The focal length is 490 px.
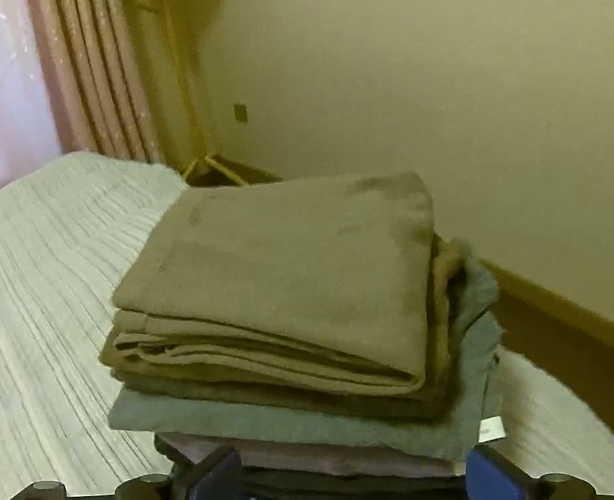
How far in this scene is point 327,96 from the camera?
5.368 feet

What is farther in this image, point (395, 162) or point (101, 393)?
point (395, 162)

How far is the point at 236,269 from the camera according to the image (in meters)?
0.325

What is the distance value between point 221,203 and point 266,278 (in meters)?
0.101

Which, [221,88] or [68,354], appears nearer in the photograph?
[68,354]

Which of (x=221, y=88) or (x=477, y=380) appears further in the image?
(x=221, y=88)

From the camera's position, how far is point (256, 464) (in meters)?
0.344

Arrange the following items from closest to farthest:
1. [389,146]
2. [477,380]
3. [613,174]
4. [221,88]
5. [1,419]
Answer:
[477,380], [1,419], [613,174], [389,146], [221,88]

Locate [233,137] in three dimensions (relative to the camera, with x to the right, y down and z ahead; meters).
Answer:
(-0.324, -0.497, 2.107)

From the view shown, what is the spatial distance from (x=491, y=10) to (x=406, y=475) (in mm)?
1144

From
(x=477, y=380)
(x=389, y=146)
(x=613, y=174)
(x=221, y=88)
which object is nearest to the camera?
(x=477, y=380)

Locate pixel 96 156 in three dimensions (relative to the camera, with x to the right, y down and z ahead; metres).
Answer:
(-0.518, -0.245, 1.130)

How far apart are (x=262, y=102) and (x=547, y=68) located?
1.117 m

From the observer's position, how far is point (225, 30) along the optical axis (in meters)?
1.771

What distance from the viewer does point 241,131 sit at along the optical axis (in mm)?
2058

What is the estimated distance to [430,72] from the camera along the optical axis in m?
1.308

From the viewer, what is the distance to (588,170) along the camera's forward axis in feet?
3.590

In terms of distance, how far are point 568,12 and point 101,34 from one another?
1485mm

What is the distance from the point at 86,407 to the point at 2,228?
611 mm

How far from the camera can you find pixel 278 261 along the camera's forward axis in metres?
0.327

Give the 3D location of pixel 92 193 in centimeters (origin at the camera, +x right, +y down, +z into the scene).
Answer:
(-45.1, -13.0, 96.8)

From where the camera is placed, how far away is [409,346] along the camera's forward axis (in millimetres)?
277

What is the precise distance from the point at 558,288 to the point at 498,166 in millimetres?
402
